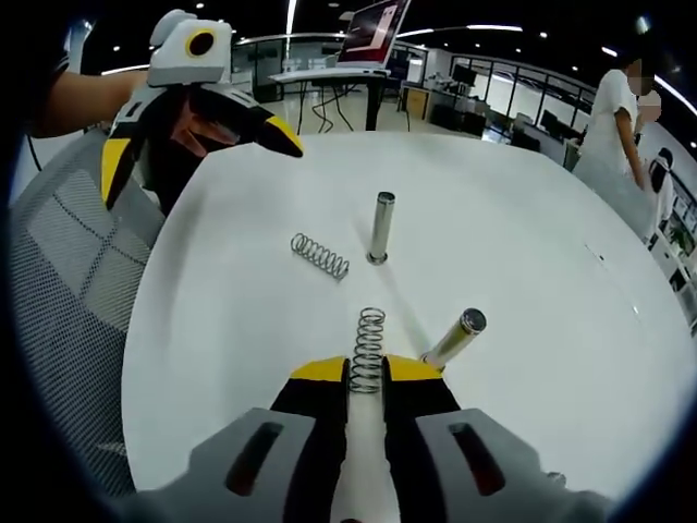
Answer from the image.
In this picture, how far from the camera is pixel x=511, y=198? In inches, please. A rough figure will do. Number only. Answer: 12
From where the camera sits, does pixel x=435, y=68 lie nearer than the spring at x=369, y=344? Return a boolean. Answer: False
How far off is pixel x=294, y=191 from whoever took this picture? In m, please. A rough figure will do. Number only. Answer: 0.26
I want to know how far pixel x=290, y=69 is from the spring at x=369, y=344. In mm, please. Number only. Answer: 5599
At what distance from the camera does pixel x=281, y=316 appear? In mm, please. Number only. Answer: 141
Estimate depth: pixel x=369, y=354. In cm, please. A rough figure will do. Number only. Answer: 13
